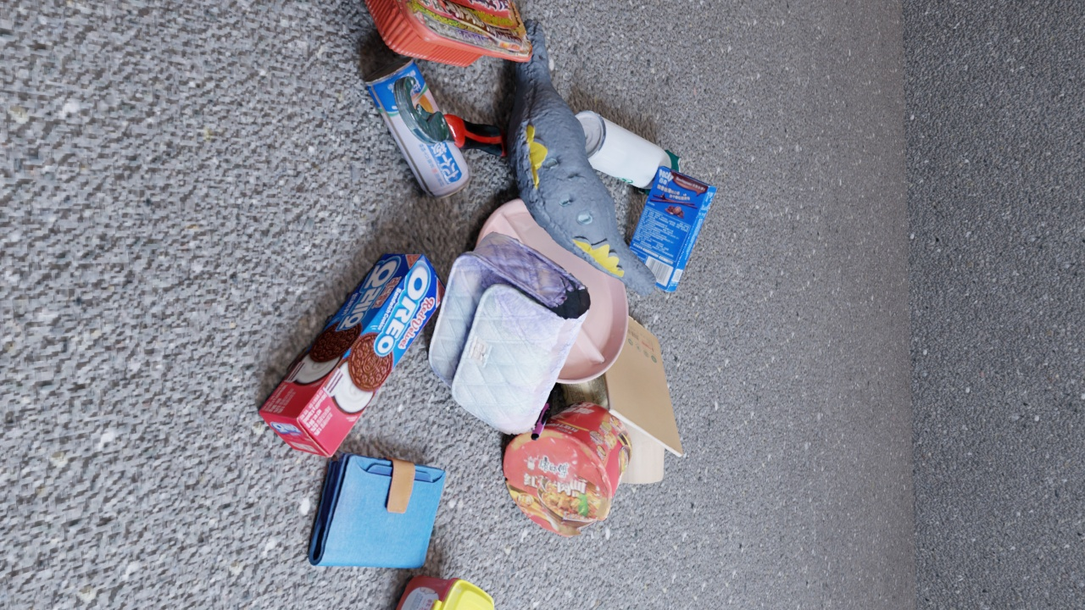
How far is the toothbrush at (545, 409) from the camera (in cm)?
90.5
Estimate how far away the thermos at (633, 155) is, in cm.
108.0
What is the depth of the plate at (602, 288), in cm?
91.7
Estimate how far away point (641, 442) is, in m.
1.05
